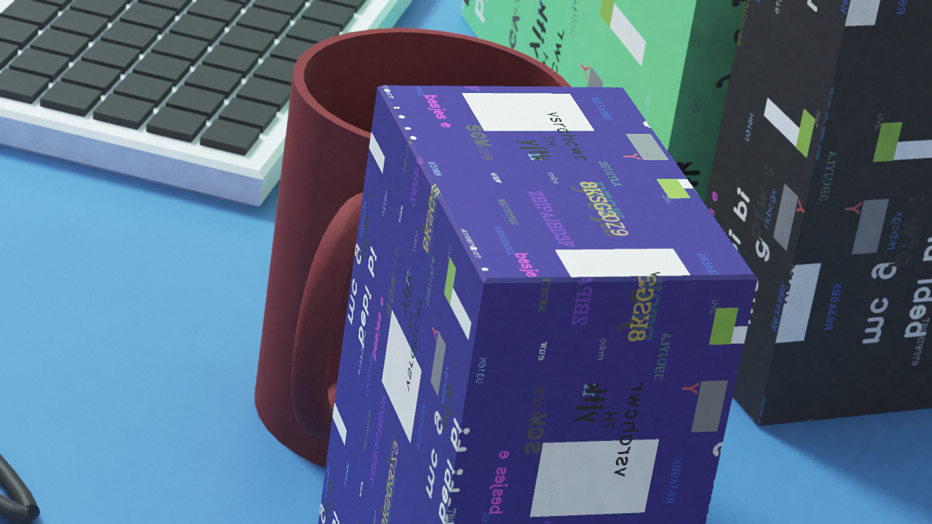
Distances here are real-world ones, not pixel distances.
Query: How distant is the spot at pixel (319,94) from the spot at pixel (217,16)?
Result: 22.7 centimeters
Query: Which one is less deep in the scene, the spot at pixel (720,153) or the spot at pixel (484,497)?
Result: the spot at pixel (484,497)
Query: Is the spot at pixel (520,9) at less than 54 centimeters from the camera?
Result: no
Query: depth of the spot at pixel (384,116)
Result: 65.5 centimeters
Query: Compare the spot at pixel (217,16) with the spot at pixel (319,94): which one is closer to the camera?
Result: the spot at pixel (319,94)
